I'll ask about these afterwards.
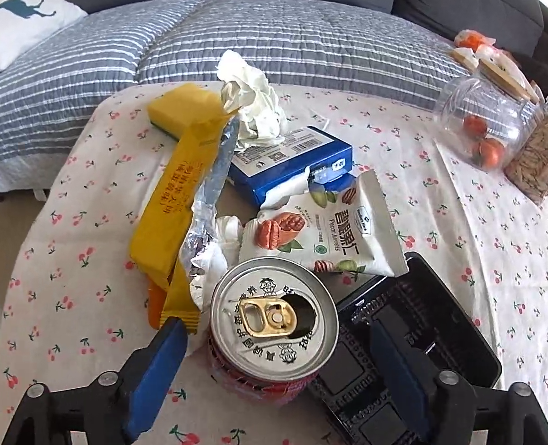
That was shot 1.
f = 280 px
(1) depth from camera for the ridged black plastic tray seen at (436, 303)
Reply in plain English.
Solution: In camera coordinates, the ridged black plastic tray seen at (436, 303) has a depth of 0.158 meters.
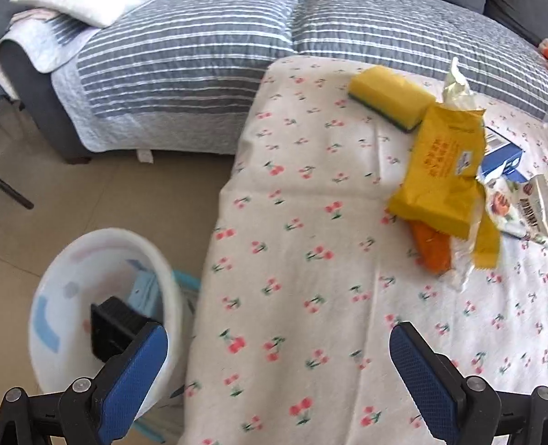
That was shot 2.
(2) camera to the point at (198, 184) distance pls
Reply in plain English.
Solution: The point at (198, 184) has a depth from the camera of 0.644 meters.
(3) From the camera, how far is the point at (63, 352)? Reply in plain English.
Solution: The distance from the camera to the point at (63, 352) is 0.214 meters.
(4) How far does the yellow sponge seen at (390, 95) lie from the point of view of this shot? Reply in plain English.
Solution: The camera sees the yellow sponge seen at (390, 95) at a depth of 0.251 meters.
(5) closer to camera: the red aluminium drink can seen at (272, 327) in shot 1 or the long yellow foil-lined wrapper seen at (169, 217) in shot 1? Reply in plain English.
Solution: Of the red aluminium drink can seen at (272, 327) in shot 1 and the long yellow foil-lined wrapper seen at (169, 217) in shot 1, nearest the camera position is the red aluminium drink can.
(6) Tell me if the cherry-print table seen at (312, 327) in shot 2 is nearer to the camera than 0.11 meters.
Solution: No
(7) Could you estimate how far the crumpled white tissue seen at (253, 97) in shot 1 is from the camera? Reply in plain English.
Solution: Looking through the camera, the crumpled white tissue seen at (253, 97) in shot 1 is about 0.194 meters away.
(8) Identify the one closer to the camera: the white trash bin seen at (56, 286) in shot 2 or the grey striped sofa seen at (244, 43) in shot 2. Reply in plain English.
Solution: Between the white trash bin seen at (56, 286) in shot 2 and the grey striped sofa seen at (244, 43) in shot 2, the lens is nearest to the white trash bin.
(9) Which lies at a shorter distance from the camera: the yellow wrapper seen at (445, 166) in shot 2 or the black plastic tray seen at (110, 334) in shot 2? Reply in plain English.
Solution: Between the yellow wrapper seen at (445, 166) in shot 2 and the black plastic tray seen at (110, 334) in shot 2, the lens is nearest to the yellow wrapper.
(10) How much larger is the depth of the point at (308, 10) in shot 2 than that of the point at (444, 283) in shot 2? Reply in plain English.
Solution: Taking the point at (444, 283) in shot 2 as the reference, the point at (308, 10) in shot 2 is farther away by 0.228 meters.
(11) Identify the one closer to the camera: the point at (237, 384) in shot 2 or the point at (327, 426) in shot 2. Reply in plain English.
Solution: Weighing the point at (237, 384) in shot 2 against the point at (327, 426) in shot 2 for camera distance, the nearer is the point at (327, 426) in shot 2.
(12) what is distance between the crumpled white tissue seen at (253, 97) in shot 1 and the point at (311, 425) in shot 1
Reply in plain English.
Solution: In the real scene, the crumpled white tissue seen at (253, 97) in shot 1 and the point at (311, 425) in shot 1 are separated by 0.222 meters, point to point.
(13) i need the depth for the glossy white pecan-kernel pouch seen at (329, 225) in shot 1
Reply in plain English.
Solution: The distance from the camera to the glossy white pecan-kernel pouch seen at (329, 225) in shot 1 is 0.187 meters.
